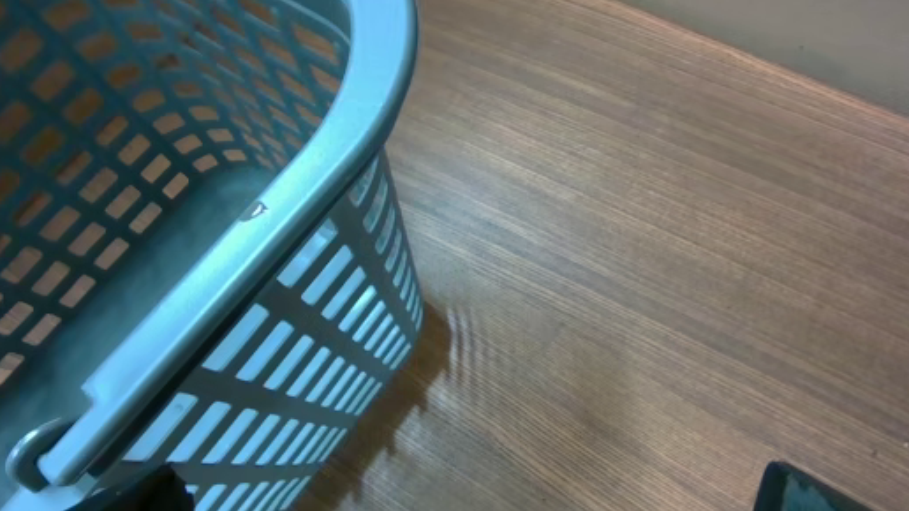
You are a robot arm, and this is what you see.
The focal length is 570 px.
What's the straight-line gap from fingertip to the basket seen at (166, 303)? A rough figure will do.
10 cm
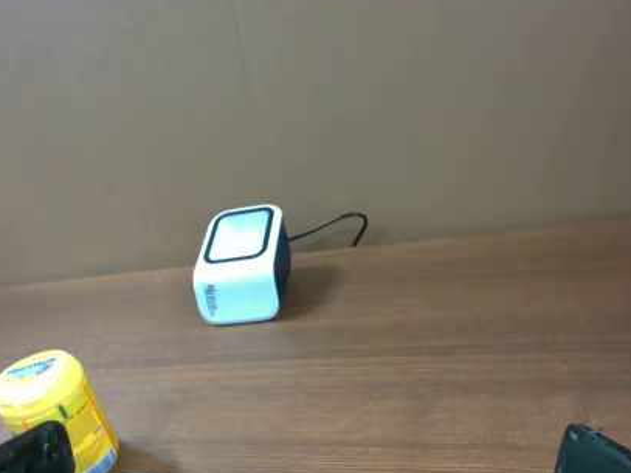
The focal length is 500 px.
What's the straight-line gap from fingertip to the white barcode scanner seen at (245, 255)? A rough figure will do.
44 cm
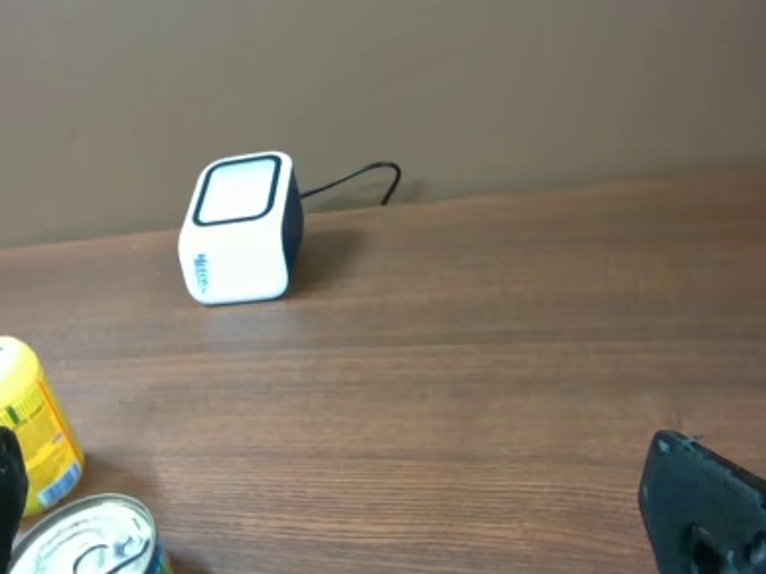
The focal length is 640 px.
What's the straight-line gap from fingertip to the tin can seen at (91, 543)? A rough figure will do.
25 cm
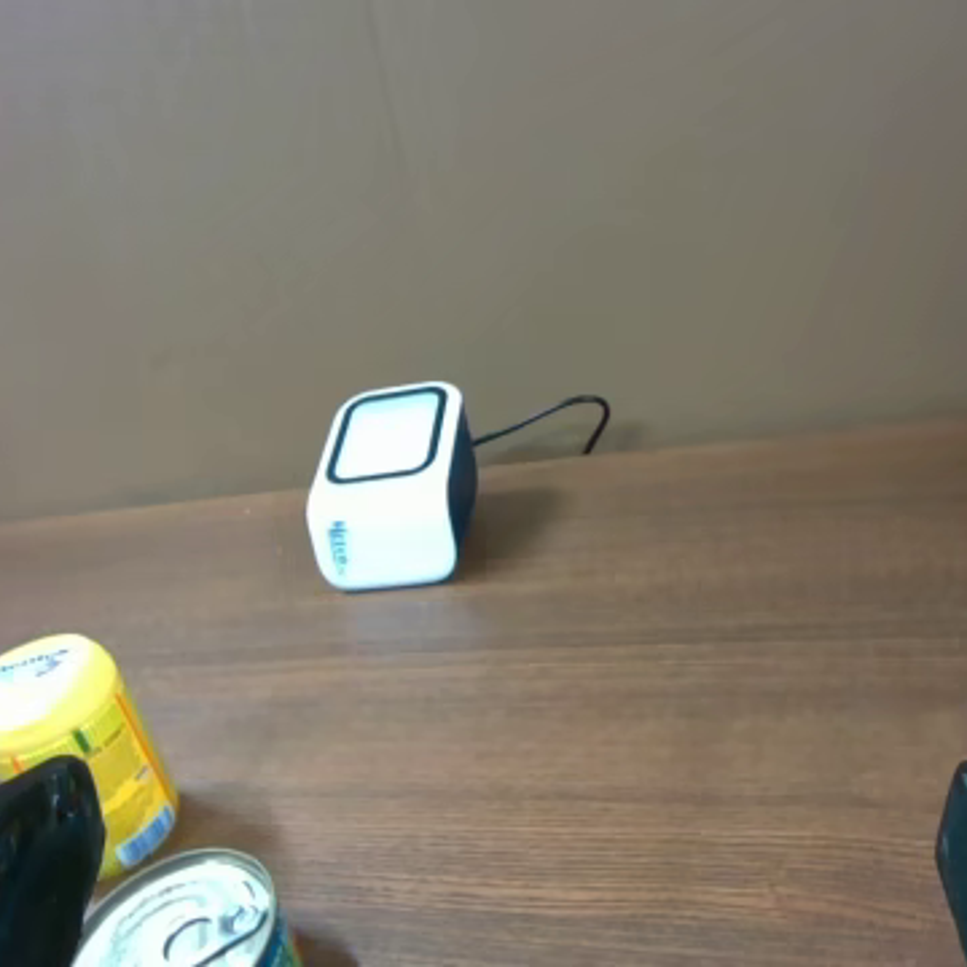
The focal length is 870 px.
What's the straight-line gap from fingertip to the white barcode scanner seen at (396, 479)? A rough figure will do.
43 cm
